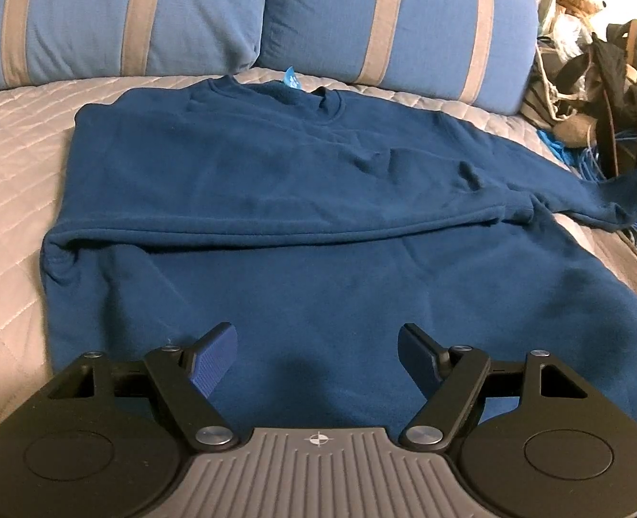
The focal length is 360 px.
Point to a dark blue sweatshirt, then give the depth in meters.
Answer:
[302,217], 0.255 meters

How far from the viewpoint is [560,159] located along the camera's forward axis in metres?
0.58

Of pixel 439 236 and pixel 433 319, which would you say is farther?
pixel 439 236

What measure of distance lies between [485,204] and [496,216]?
1.9 cm

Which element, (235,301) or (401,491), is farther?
(235,301)

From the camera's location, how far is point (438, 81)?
56.0 cm

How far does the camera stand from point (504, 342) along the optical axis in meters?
0.22

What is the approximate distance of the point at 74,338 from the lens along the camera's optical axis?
15.3 cm

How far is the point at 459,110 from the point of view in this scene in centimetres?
53.9

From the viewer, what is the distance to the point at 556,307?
0.785 ft

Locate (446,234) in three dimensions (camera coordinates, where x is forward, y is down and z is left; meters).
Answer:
(0.292, -0.021, -0.110)

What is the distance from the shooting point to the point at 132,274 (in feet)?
0.58

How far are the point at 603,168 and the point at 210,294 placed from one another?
748 mm

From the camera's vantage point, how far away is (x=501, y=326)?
0.23 metres

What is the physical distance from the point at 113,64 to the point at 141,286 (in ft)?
1.37

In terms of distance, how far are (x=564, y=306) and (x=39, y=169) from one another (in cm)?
48.8

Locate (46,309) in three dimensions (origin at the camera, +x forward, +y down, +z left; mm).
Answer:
(172, 33, 170)
